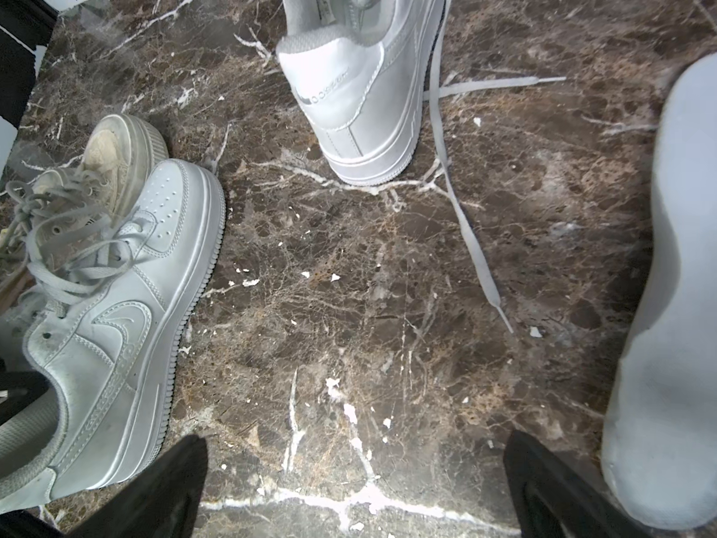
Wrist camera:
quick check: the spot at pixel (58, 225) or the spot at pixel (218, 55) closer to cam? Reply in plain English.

Between the spot at pixel (58, 225) and the spot at pixel (218, 55), the one that comes first in depth is the spot at pixel (58, 225).

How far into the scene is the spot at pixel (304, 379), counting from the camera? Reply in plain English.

From where the picture was taken, the spot at pixel (304, 379) is about 241 millimeters away.

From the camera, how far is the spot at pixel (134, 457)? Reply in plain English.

Measured from the camera, the spot at pixel (134, 457) is 241 millimeters away.

